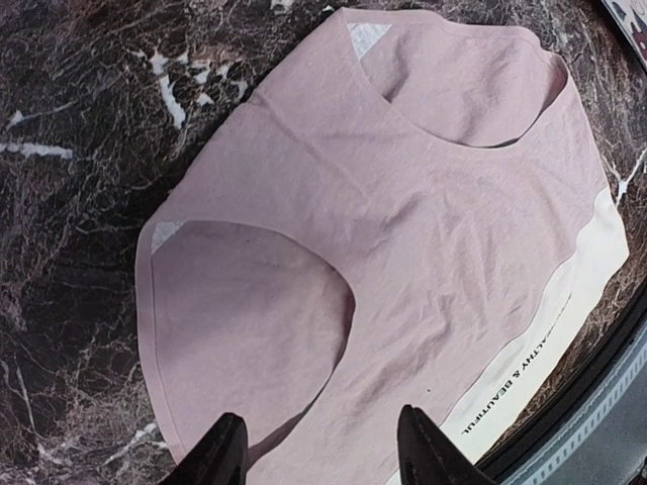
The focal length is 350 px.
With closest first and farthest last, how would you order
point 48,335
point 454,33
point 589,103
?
point 48,335 < point 454,33 < point 589,103

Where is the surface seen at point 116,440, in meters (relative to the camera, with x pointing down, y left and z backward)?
(0.111, 0.112, -0.152)

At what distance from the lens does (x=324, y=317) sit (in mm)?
166

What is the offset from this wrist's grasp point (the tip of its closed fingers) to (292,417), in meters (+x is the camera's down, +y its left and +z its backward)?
(0.040, 0.014, -0.079)

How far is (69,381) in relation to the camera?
0.467ft

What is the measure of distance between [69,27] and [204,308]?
0.157 m

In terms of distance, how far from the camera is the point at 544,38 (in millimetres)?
173

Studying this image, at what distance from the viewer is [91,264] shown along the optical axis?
5.45 inches

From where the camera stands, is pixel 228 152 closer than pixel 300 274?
Yes

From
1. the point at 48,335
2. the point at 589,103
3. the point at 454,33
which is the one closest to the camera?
the point at 48,335

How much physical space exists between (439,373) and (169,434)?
0.519ft

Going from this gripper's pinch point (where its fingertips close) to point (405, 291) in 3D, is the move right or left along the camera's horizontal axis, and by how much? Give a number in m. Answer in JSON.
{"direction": "right", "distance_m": 0.045}

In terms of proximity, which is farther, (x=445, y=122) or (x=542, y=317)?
(x=542, y=317)

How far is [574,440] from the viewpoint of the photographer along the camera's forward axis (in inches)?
9.66

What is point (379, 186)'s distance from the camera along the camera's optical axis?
0.162 meters

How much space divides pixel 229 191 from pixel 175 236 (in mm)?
32

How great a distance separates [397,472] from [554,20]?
1.108ft

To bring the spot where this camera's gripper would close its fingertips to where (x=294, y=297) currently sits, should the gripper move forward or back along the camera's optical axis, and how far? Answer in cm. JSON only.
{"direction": "forward", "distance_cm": 6.9}

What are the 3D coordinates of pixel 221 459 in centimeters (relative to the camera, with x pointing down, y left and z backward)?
(4.8, 2.1, -6.5)

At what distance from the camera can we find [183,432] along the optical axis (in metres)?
0.159

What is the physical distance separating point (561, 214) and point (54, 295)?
0.303 meters

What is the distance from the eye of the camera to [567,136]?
0.611 feet

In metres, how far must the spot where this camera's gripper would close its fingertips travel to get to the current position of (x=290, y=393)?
0.082

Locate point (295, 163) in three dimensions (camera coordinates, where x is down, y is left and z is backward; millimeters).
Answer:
(-35, 8, -148)

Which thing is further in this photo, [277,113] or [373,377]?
[373,377]

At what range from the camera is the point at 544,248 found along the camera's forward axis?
0.633 feet

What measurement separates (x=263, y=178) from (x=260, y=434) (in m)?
0.135
